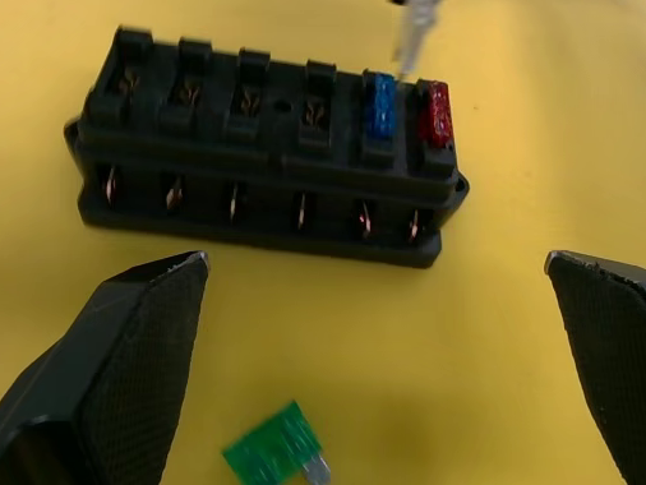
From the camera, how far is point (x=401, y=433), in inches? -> 4.4 in
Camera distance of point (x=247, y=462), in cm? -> 10.2 cm
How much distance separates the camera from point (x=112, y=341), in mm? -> 64 mm
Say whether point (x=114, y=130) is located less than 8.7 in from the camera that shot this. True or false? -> True
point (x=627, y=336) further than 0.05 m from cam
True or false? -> True
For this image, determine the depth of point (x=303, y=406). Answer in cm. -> 11.2 cm
